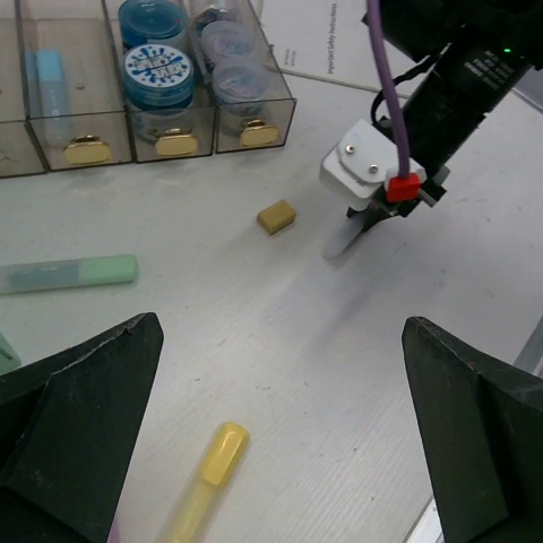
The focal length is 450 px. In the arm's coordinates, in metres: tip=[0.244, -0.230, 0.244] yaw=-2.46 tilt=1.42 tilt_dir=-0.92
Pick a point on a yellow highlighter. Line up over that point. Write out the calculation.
Yellow highlighter: pixel (205, 462)
Where the gripper would land: (231, 439)
Offset right in the image ≈ -0.017 m
Offset up in the image ≈ -0.017 m
Image right, in the arm's axes = (cos(yaw), sin(yaw)) = (cos(-2.46), sin(-2.46)) = (-0.777, -0.630)
Image up, in the arm's axes = (-sin(yaw), cos(yaw)) = (0.630, -0.777)
Move = offset right * image right + offset up * image up = -0.017 * (-0.777, -0.630) + (-0.017) * (0.630, -0.777) = (0.002, 0.024) m
Target = tip + move = (0.244, -0.230) + (0.002, 0.024) = (0.246, -0.206) m
Length of the move = sqrt(0.002^2 + 0.024^2) = 0.024 m
Lined up before moving (within 0.02 m)? 0.024 >= 0.02, so no
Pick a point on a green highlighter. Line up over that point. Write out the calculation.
Green highlighter: pixel (55, 274)
Where the gripper would land: (231, 439)
Offset right in the image ≈ -0.153 m
Offset up in the image ≈ 0.121 m
Image right, in the arm's axes = (cos(yaw), sin(yaw)) = (cos(-2.46), sin(-2.46)) = (-0.777, -0.630)
Image up, in the arm's axes = (-sin(yaw), cos(yaw)) = (0.630, -0.777)
Move = offset right * image right + offset up * image up = -0.153 * (-0.777, -0.630) + 0.121 * (0.630, -0.777) = (0.195, 0.002) m
Target = tip + move = (0.244, -0.230) + (0.195, 0.002) = (0.439, -0.228) m
Length of the move = sqrt(0.195^2 + 0.002^2) = 0.195 m
Lined up before moving (within 0.02 m)? 0.195 >= 0.02, so no
